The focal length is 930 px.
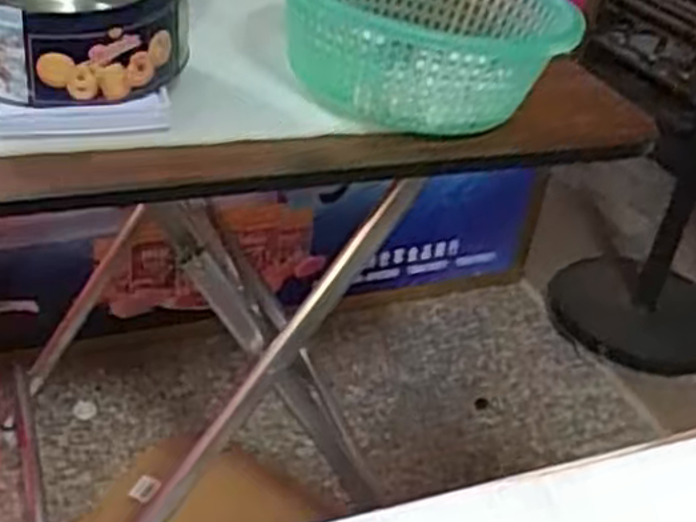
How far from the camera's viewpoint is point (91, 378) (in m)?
1.433

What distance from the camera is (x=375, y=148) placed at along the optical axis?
2.346ft

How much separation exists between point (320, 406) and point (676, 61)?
1.364 meters

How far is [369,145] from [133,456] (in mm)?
786

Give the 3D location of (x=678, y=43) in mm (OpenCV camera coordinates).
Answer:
(772, -514, 2296)

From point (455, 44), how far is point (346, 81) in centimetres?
9.4

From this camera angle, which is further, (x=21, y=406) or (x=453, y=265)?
(x=453, y=265)

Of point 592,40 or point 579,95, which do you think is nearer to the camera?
point 579,95

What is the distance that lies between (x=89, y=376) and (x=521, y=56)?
0.968 meters

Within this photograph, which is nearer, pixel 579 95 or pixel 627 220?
pixel 579 95

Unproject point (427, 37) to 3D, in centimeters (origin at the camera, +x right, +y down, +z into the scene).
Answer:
(5.5, -15.4, 65.2)

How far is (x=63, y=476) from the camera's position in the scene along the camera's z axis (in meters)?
1.306

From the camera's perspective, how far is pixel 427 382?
1586 millimetres

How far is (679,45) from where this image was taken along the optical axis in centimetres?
229.7

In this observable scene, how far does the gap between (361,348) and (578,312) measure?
0.439m

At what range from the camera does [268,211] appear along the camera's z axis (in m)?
1.484

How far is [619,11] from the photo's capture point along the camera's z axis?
2302 millimetres

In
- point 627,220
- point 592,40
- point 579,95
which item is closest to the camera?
point 579,95

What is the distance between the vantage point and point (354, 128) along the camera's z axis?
28.14 inches

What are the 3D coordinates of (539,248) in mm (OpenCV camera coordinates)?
(356, -24, 1804)

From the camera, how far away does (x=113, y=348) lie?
1512 millimetres

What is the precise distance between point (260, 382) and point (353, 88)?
13.08 inches

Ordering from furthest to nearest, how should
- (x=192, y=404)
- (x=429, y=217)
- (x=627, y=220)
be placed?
1. (x=627, y=220)
2. (x=429, y=217)
3. (x=192, y=404)
